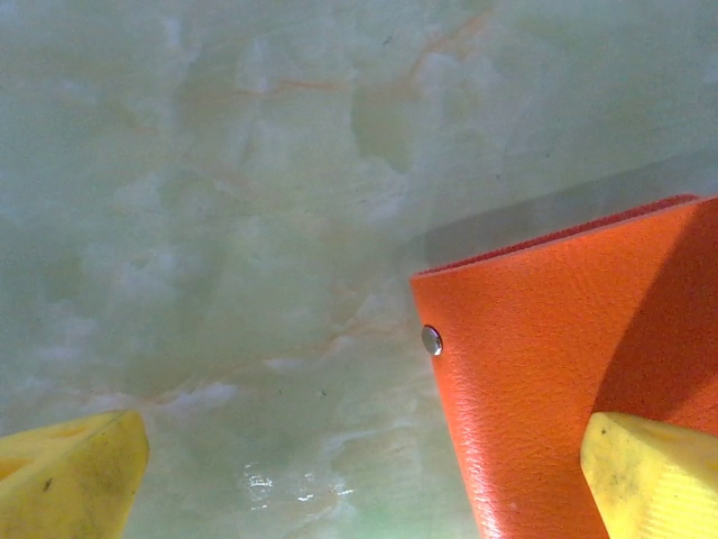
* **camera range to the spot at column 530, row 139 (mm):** 99
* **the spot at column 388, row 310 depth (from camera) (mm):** 101
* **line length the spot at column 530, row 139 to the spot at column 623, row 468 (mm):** 70
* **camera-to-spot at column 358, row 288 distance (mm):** 101
